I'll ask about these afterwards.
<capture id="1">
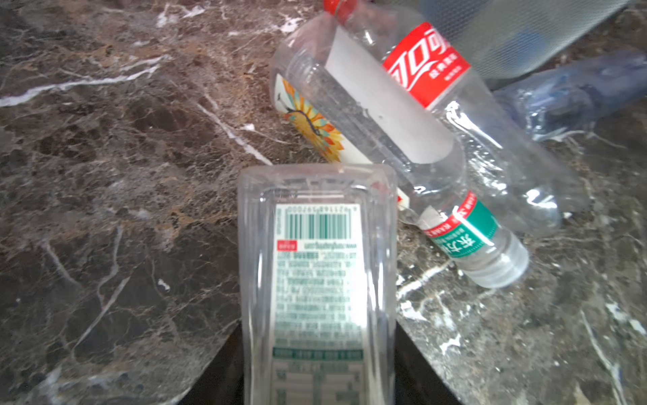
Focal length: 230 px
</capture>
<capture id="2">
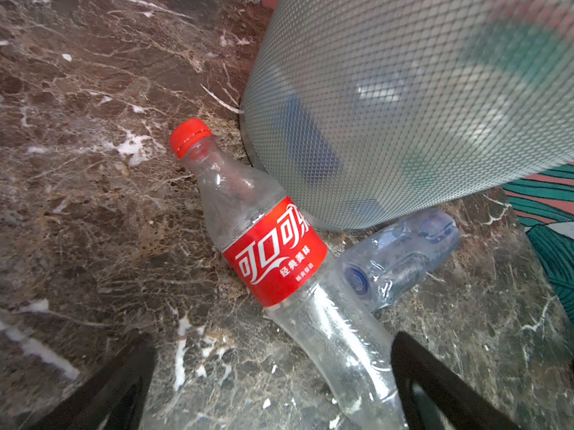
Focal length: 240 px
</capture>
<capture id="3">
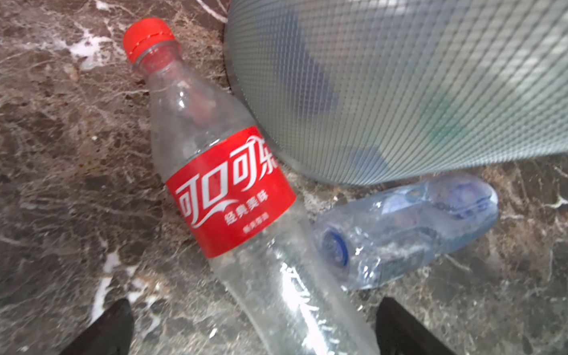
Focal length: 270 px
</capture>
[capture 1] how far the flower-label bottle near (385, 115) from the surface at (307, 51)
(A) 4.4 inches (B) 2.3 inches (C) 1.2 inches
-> B
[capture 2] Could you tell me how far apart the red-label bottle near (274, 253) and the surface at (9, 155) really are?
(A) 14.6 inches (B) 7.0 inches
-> B
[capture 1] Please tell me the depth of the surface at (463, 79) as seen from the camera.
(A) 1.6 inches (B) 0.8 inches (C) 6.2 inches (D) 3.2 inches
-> C
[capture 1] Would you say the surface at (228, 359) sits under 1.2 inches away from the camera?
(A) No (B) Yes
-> A
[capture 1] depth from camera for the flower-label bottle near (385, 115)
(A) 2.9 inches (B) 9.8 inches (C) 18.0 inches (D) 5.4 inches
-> D
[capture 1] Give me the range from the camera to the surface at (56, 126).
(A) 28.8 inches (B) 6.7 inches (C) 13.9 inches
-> B
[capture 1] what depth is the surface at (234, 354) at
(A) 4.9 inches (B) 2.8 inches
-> B
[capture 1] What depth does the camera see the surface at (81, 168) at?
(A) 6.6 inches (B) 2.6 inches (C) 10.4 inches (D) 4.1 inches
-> A
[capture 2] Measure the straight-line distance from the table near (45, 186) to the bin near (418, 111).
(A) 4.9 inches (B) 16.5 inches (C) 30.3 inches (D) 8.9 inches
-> D
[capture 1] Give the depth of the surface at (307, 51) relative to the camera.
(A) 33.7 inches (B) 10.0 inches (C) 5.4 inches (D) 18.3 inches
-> C
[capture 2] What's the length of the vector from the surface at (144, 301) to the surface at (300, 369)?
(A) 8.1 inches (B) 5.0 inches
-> B
